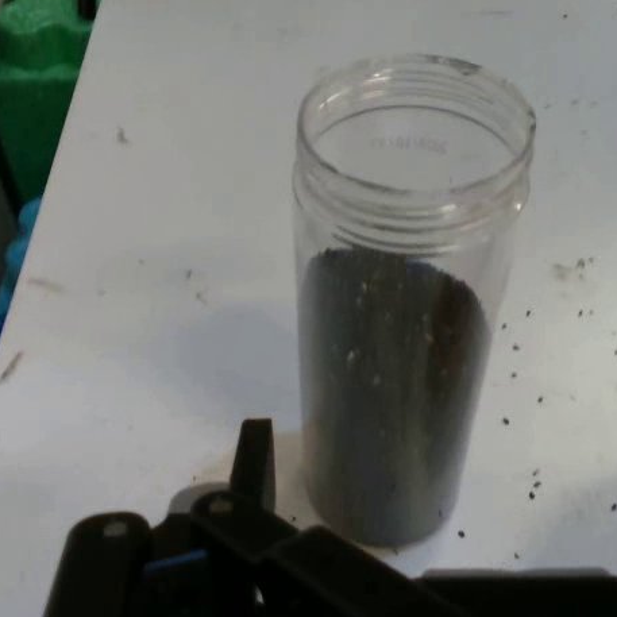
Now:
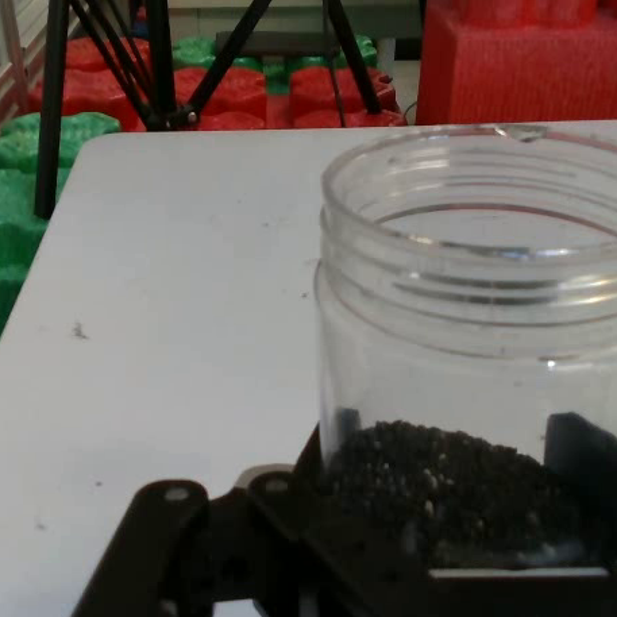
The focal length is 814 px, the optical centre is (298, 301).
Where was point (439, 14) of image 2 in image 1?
out of view
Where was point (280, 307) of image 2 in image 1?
[292, 115]
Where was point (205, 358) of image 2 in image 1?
[227, 162]
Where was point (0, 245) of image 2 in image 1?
[50, 44]
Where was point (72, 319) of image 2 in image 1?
[115, 125]
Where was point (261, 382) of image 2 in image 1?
[272, 183]
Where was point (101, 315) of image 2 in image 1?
[141, 121]
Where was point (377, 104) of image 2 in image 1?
out of view
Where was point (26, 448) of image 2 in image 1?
[87, 234]
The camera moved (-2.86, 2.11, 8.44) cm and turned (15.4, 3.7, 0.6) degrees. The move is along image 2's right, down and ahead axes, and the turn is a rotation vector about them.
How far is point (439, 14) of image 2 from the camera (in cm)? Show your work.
Same point in image 1: out of view, so can't triangulate
Depth ≈ 79.0 cm
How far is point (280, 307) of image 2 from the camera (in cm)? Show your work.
Same point in image 1: (292, 115)
Lens distortion: small
Without the rotation = (292, 115) rotated by (-15.4, -3.7, -0.6) degrees = (239, 337)
Parallax in x = 239 - 280 = -41 px
Pixels from centre = 239 - 298 = -59 px
Depth = (focal length × move right - pixels from centre × move ahead) / parallax = (814 × (-2.86) - (-59) × 8.44) / (-41) = (-2328.04 - (-497.96)) / (-41) = -1830.08 / (-41) = 44.6 cm
